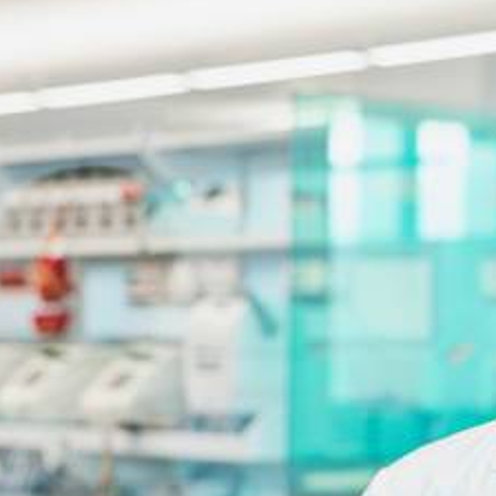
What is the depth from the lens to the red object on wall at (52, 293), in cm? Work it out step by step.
Edges: (51, 235), (54, 338)
Real size across the view ≈ 38.6 cm
Size in the image = √((54 − 51)² + (338 − 235)²) = 103 px
Focal length ≈ 1610 px
Distance = focal length × real size / size in the image = 1610 × 38.6 / 103 = 603.4 cm
